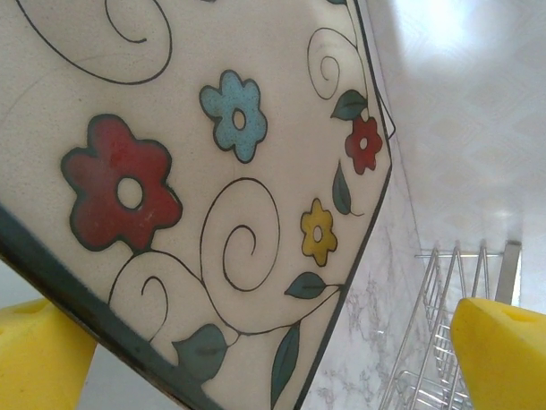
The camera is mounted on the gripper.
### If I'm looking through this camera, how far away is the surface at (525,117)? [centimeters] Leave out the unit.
29.6

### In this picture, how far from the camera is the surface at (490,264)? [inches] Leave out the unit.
16.8

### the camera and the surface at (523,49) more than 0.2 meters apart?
Yes

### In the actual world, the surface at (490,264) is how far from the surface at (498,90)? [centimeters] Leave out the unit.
22.8

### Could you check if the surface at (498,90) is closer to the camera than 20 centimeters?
No

